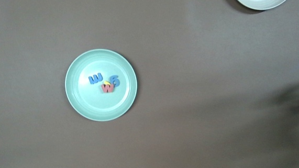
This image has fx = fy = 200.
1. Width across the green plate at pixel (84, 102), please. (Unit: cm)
20.0
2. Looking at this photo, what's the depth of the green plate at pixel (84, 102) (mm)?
584
